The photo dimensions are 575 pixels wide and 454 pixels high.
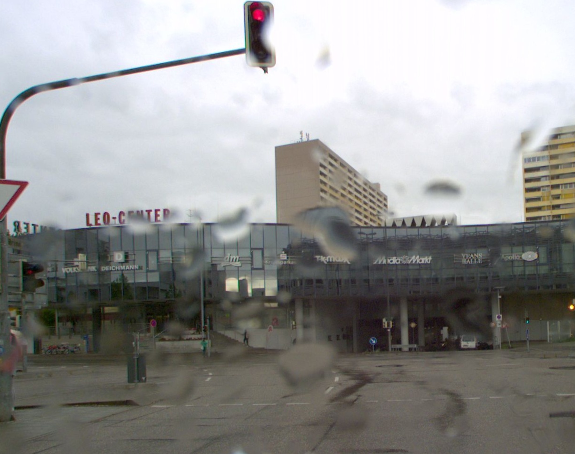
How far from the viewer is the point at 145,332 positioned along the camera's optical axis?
1928 inches

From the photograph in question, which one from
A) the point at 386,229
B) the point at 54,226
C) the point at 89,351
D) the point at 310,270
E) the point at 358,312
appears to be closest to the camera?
the point at 54,226

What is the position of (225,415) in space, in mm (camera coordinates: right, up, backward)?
(-1112, -3309, -8142)

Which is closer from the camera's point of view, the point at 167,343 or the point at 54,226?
the point at 54,226

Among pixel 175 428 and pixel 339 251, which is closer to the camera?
pixel 175 428

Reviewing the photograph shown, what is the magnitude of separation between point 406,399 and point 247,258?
36984mm

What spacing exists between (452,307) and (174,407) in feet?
163

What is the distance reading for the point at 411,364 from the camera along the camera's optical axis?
18.6 m

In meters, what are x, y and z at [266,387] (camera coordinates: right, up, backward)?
(-0.59, -4.29, -12.35)

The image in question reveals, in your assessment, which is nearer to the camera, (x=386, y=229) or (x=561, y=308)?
(x=386, y=229)

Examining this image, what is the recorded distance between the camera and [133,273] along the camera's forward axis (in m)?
46.3

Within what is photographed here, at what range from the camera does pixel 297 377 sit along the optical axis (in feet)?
47.9

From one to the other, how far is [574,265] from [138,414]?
44.9m

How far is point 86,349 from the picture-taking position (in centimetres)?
4993

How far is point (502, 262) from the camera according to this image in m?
44.0

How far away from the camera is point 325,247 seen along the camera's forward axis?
4600 cm

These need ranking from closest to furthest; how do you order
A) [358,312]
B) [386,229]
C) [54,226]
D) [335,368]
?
[54,226] < [335,368] < [386,229] < [358,312]

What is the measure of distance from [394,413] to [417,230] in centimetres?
4086

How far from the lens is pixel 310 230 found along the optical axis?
46278 mm

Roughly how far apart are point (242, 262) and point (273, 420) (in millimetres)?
37882

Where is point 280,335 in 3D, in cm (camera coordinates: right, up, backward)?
(-69, -1126, -4882)

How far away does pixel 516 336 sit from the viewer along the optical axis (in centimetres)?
4880

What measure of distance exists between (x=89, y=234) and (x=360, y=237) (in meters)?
38.6
